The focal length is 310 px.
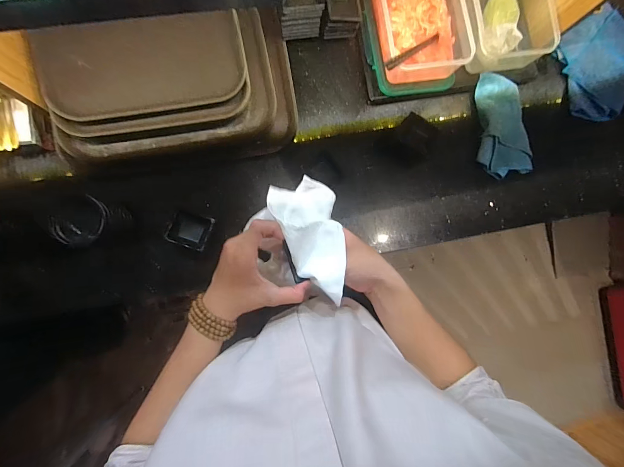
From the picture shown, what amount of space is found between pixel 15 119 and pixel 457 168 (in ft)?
2.759

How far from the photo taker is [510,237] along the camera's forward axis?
1.587 metres

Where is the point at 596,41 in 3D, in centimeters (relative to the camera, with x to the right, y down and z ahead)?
(64.0, -43.2, 68.6)

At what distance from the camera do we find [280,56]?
2.040ft

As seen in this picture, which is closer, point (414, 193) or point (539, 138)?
point (414, 193)

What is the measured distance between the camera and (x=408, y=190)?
631 mm

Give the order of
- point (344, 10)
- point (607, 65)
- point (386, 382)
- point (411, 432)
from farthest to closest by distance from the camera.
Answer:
point (607, 65), point (344, 10), point (386, 382), point (411, 432)

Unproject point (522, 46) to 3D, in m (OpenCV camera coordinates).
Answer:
(0.479, -0.426, 0.695)

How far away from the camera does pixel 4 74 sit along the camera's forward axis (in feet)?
1.520

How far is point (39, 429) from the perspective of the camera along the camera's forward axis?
132.6 centimetres

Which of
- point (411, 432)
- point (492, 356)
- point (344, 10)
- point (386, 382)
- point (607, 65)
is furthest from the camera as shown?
point (492, 356)

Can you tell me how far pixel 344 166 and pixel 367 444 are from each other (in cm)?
47.3

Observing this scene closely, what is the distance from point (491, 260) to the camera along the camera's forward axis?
5.117ft

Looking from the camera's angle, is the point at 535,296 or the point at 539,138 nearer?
the point at 539,138

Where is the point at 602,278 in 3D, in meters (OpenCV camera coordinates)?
(1.508, 0.233, 1.582)

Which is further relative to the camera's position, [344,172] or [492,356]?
[492,356]

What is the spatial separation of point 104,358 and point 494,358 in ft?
6.146

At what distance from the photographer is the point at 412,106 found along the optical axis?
0.657 m

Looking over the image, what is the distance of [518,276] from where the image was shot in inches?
61.81

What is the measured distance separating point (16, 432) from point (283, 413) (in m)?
1.660

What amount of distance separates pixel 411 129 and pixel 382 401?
1.567 feet

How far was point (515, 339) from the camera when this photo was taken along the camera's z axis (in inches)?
63.07

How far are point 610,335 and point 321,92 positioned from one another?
78.12 inches
